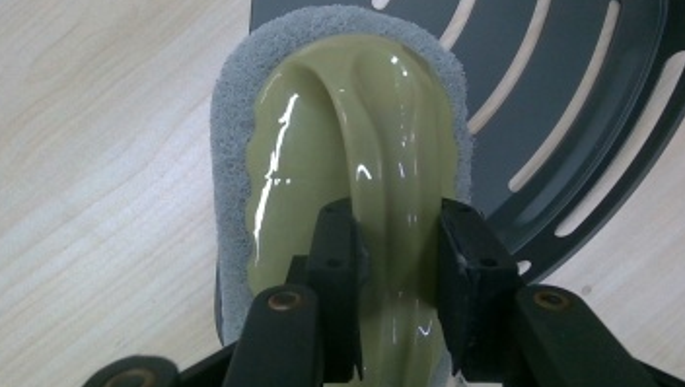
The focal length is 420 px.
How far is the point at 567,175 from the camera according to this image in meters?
0.234

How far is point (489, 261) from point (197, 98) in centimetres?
17.8

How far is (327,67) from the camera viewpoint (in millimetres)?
95

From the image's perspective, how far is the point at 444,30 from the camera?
22.2cm

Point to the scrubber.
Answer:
(351, 168)

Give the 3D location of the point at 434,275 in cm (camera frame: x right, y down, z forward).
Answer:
(2.1, 1.9, 9.6)

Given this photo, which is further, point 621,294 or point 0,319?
point 621,294

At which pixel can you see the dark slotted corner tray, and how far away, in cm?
[604, 90], 23.2 cm

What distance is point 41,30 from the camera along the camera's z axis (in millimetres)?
202

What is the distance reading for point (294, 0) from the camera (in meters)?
0.212

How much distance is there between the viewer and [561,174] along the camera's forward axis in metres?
0.234

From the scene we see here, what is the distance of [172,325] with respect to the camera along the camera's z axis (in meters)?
0.220

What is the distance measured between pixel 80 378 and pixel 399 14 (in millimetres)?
251

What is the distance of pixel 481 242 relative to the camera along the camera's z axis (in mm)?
83

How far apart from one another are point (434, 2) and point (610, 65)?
10.5 cm

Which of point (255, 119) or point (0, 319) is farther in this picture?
point (0, 319)

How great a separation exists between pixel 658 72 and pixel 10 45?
1.072 feet

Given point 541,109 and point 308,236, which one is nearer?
point 308,236

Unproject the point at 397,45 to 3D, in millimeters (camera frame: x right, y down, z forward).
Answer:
(13, -34, 98)
